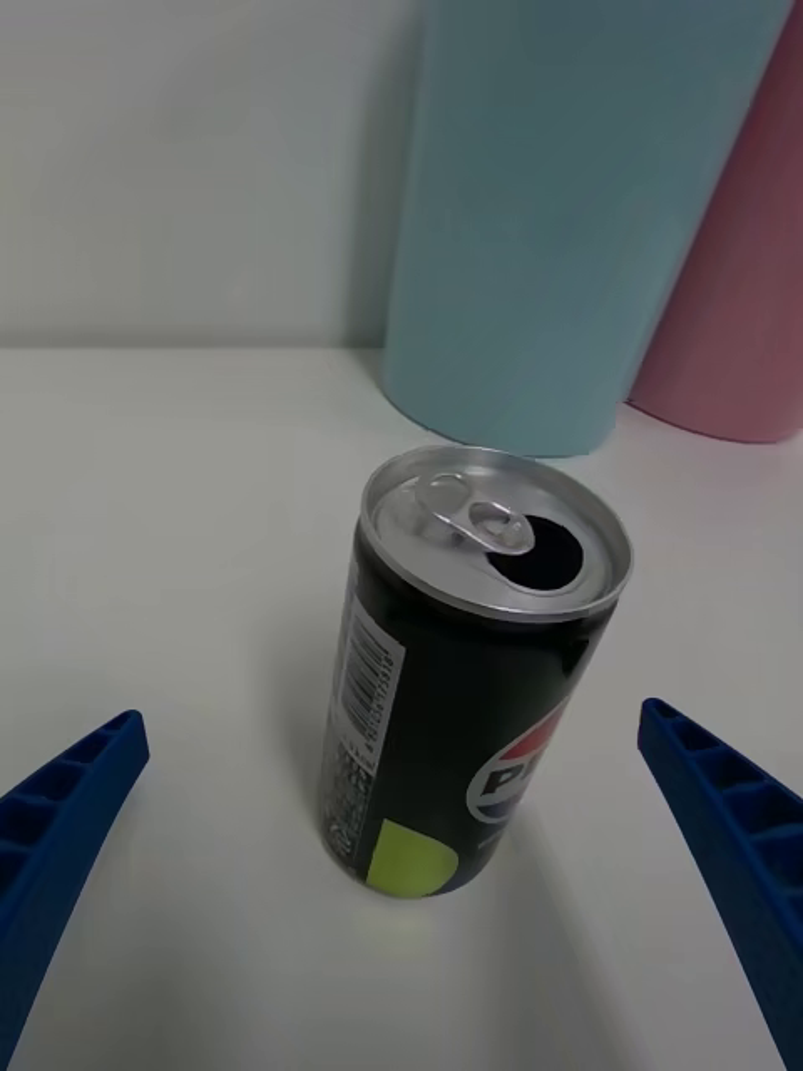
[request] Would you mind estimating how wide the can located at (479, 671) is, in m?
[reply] 0.047 metres
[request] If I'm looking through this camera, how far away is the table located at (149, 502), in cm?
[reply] 28.5 centimetres
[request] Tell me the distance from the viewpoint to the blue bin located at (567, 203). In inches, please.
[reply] 11.3 inches
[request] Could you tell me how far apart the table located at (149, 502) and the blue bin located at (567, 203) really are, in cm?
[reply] 22.5 centimetres
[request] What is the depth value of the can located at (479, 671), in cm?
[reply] 11.5 centimetres
